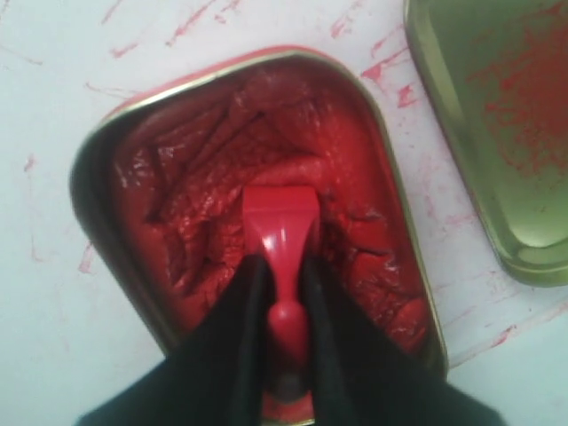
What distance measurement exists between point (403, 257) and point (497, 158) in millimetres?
46

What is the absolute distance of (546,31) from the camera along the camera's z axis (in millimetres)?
132

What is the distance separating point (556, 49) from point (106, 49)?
0.439ft

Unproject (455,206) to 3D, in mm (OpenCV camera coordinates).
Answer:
(61, 5, 154)

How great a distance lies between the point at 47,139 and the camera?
0.439 ft

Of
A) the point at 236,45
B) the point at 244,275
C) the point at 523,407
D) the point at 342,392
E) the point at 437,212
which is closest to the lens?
the point at 342,392

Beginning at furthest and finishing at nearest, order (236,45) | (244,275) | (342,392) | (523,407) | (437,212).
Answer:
(523,407) → (437,212) → (236,45) → (244,275) → (342,392)

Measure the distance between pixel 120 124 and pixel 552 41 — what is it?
0.131 m

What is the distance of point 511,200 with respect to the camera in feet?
0.500

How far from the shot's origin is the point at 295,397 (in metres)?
0.103

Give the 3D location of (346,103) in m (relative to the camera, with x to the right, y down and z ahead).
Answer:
(0.019, -0.027, 0.129)

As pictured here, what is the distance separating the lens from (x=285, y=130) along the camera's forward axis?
0.424 ft

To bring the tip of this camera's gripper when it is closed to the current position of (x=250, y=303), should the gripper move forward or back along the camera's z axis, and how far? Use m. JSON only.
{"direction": "back", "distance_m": 0.029}

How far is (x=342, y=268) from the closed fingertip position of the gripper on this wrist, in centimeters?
2.8

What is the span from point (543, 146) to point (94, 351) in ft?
0.570

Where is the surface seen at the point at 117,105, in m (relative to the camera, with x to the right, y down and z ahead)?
(-0.049, -0.026, 0.132)

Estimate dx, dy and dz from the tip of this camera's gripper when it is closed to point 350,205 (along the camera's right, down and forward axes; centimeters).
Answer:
(1.9, -3.0, 1.5)

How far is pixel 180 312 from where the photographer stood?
143mm

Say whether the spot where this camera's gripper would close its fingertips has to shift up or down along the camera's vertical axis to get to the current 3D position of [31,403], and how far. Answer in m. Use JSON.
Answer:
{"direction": "down", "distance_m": 0.047}

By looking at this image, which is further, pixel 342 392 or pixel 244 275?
pixel 244 275

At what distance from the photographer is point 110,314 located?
15.8 cm

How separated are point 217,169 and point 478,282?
0.355 feet

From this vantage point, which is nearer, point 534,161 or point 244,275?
point 244,275

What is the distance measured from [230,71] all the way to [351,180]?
0.158 ft

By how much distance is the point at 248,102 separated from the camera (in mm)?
125

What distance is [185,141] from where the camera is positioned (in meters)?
0.128
